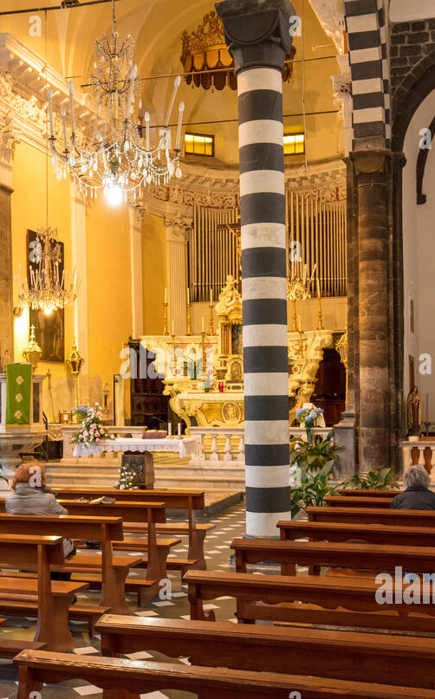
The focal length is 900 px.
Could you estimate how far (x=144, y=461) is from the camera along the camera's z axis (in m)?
9.35

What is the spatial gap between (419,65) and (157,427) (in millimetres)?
10002

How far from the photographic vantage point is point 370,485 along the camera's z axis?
32.2ft

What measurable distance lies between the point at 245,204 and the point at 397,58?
705 centimetres

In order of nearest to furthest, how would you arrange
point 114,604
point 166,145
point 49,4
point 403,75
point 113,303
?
1. point 114,604
2. point 166,145
3. point 403,75
4. point 49,4
5. point 113,303

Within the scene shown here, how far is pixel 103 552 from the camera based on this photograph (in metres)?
5.59

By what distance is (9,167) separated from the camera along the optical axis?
14.4 metres

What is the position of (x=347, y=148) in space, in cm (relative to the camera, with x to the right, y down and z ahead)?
(187, -291, 1340)

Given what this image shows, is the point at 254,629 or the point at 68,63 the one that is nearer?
the point at 254,629

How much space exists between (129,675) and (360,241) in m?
10.7

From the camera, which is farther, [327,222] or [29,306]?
[327,222]

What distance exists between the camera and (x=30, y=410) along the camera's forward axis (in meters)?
9.73

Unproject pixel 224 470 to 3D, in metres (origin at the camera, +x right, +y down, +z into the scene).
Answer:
(0.11, 1.83, 13.42)

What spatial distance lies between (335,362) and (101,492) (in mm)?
13515

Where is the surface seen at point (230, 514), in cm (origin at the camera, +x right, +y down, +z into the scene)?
(16, 207, 1112)

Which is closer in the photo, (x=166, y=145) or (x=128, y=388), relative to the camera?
(x=166, y=145)

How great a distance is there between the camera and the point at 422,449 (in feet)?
40.5

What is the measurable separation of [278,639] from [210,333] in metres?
17.5

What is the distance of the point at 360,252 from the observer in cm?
1281

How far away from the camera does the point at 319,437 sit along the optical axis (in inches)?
358

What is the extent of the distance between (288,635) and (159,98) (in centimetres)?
2026

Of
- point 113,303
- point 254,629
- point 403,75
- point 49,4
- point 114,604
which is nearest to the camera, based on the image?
point 254,629

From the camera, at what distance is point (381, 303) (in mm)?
12588
